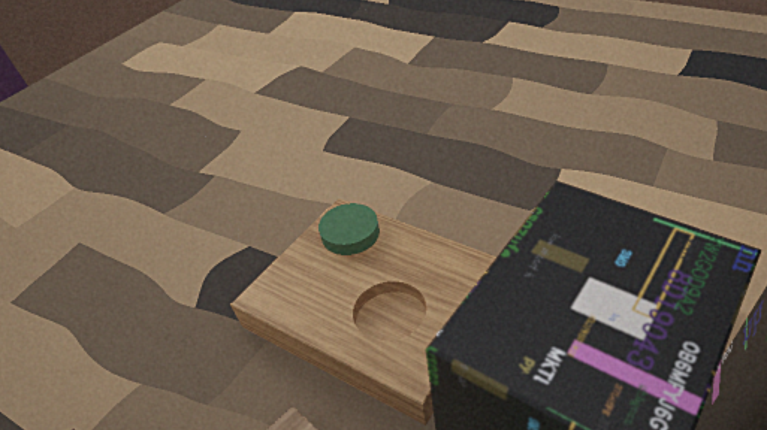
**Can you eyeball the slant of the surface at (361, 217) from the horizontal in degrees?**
0

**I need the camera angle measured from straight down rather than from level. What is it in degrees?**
48

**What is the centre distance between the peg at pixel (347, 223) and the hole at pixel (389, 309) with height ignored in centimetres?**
5.5

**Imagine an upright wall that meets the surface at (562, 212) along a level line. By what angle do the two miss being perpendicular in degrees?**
0

